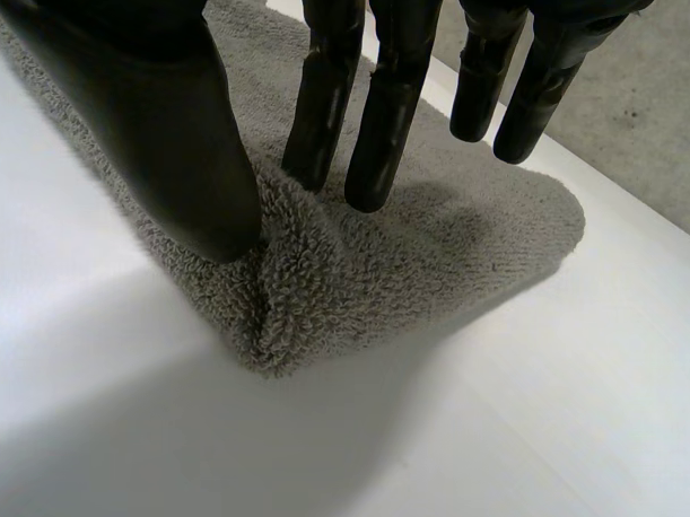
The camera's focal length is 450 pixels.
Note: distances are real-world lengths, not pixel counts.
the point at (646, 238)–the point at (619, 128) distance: 19.3 cm
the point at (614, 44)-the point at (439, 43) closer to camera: the point at (614, 44)
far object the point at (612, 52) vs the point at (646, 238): the point at (612, 52)
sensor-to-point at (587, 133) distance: 59.5 cm
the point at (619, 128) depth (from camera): 57.2 cm
